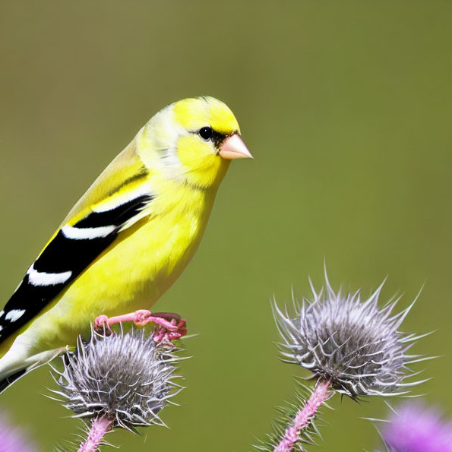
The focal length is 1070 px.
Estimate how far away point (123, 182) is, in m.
0.40
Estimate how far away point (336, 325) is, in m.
0.33
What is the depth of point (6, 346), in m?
0.38
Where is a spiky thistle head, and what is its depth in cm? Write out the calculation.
Position in the image: (349, 342)
Opposite edges: (276, 311), (411, 374)
Apparent span = sqrt((411 - 276)**2 + (374 - 311)**2) = 149 px
Physical span ~ 4.6 cm
Distance from the camera = focal length * physical span / apparent span = 1070 * 4.6 / 149 = 33.0 cm
